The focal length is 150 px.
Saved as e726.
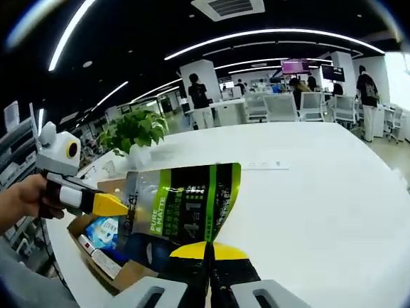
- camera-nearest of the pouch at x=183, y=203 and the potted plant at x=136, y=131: The pouch.
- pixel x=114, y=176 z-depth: 73 cm.
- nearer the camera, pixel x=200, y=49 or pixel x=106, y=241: Pixel x=106, y=241.
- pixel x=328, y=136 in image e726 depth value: 54 cm.
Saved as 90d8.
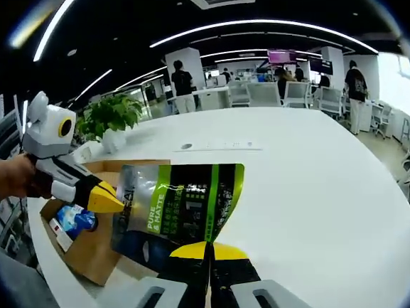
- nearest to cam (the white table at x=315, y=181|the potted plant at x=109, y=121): The white table.
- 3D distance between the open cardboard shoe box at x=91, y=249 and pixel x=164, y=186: 16 cm.
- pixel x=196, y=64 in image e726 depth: 506 cm.
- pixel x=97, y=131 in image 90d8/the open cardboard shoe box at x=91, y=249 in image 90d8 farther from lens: Pixel x=97, y=131 in image 90d8.
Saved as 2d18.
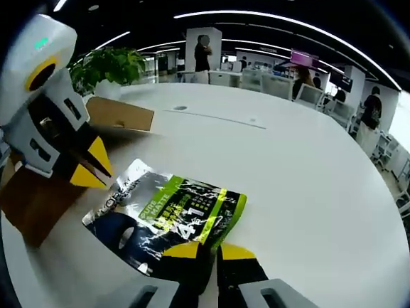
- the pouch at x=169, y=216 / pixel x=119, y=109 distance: 17 cm.
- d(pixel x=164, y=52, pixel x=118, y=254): 636 cm.
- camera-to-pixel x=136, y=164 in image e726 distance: 74 cm.
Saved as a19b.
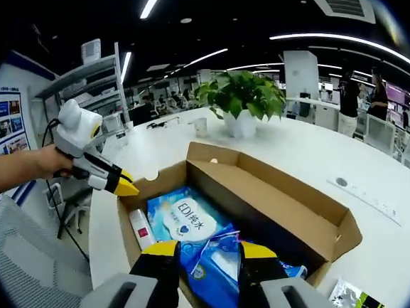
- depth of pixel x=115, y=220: 28 cm.
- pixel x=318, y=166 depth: 36 cm.
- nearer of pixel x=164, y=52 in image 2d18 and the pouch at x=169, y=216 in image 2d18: The pouch at x=169, y=216 in image 2d18.
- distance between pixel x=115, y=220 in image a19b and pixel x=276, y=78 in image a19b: 625 cm.
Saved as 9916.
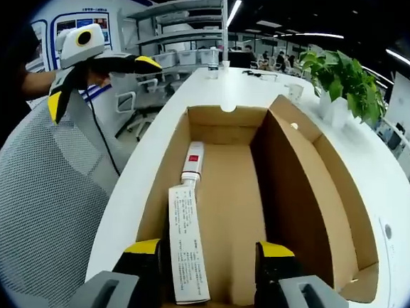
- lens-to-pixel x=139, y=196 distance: 22 cm.
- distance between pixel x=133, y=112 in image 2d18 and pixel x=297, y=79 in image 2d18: 272 cm.
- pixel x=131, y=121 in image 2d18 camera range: 22 cm.
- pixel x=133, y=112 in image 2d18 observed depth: 22 cm.
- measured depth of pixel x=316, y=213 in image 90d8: 18 cm.
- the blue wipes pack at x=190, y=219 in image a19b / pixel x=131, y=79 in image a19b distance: 670 cm.
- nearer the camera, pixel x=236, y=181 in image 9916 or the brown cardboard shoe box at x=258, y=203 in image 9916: The brown cardboard shoe box at x=258, y=203 in image 9916.
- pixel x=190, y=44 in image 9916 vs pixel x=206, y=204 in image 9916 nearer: Pixel x=206, y=204 in image 9916.
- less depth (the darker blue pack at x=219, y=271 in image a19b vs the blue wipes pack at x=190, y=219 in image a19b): The darker blue pack.
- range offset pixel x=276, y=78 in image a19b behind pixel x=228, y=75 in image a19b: 434 cm.
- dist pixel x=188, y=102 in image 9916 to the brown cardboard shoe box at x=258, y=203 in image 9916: 43 cm.
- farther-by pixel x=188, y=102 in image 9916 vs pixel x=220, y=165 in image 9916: 26 cm.
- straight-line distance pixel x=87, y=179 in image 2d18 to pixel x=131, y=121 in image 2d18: 13 cm.
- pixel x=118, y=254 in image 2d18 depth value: 10 cm.
